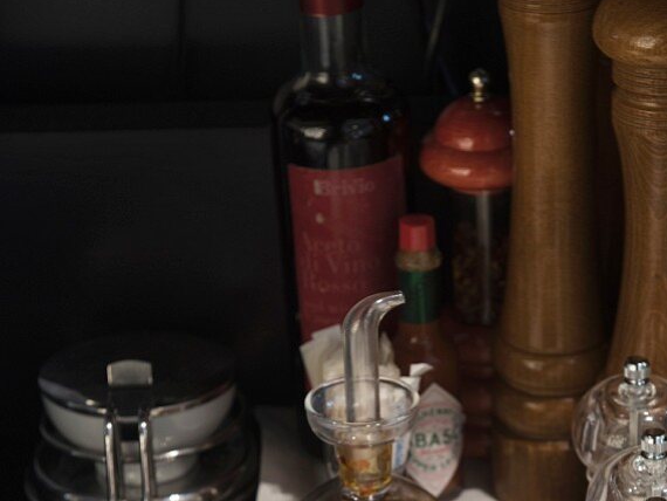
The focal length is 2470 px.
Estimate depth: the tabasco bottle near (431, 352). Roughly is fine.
That's 4 feet.
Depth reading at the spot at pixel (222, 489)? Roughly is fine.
Close to 4 feet.
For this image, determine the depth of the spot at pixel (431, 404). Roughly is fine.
Close to 4 feet.
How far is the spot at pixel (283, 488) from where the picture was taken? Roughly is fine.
I'd say 4 feet.
